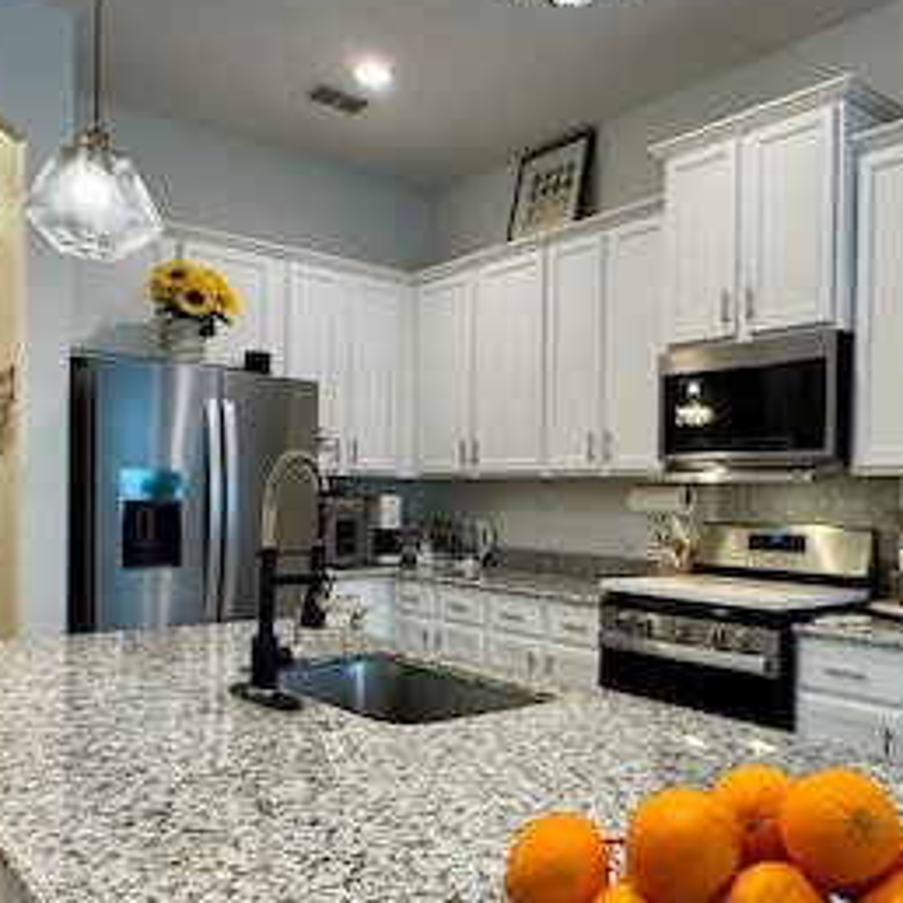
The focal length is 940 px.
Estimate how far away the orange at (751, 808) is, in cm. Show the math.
Edges: (751, 763), (751, 864)
True size ≈ 6.8 cm
Size in pixels = 864 - 763 = 101 px
Depth = focal length × true size / size in pixels = 940 × 6.8 / 101 = 63.3 cm
